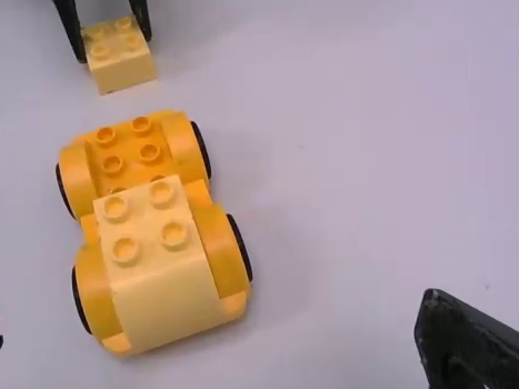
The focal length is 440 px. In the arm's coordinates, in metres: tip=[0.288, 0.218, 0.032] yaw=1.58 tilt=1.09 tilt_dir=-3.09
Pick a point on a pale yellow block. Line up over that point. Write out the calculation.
Pale yellow block: pixel (162, 269)
Where the gripper would land: (222, 376)
Gap right in the picture: about -0.016 m
Gap up in the picture: about 0.024 m
Picture right, in the arm's axes = (cos(yaw), sin(yaw)) = (cos(1.58), sin(1.58)) = (-0.009, 1.000)
Picture up, in the arm's axes = (-sin(yaw), cos(yaw)) = (-1.000, -0.009)
Move = gap right * picture right + gap up * picture up = -0.016 * (-0.009, 1.000) + 0.024 * (-1.000, -0.009) = (-0.024, -0.016) m
Goal = tip + move = (0.288, 0.218) + (-0.024, -0.016) = (0.264, 0.202) m
Length of the move = sqrt((-0.024)^2 + (-0.016)^2) = 0.029 m
Lined up before the move (within 0.02 m)? 0.029 >= 0.02, so no
